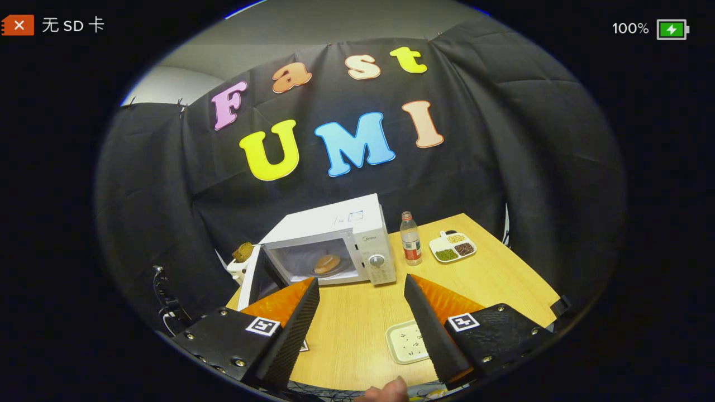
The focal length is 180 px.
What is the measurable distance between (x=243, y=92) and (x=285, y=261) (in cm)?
103.1

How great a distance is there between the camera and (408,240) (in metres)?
0.547

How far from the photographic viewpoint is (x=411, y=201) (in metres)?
0.842

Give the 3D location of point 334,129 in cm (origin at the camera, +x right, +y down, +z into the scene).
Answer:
(-11.1, -39.6, 74.9)

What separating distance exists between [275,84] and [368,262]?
3.400 ft

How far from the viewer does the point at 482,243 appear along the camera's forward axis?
54.8 cm

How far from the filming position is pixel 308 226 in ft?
1.823

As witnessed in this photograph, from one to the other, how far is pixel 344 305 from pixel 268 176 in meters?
0.724

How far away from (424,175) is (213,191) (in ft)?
3.748

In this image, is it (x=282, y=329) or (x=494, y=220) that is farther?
(x=494, y=220)

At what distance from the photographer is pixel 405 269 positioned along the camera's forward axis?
1.887ft

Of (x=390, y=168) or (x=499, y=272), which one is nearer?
(x=499, y=272)

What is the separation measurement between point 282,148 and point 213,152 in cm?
45.3

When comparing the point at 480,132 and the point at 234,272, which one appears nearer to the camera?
the point at 234,272

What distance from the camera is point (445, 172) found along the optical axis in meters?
0.798

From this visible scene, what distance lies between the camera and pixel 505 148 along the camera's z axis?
0.581m

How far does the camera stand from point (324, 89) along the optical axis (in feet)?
2.254

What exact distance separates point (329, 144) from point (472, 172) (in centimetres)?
73.9

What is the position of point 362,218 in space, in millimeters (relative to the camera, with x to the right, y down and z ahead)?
(13, 43, 519)

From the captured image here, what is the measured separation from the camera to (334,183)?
2.696 ft

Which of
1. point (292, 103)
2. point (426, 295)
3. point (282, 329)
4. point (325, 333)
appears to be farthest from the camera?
point (292, 103)

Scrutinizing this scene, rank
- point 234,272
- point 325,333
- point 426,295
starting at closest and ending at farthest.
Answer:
point 426,295 → point 325,333 → point 234,272

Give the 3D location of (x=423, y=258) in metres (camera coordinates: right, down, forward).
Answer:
(0.240, 0.224, 0.603)
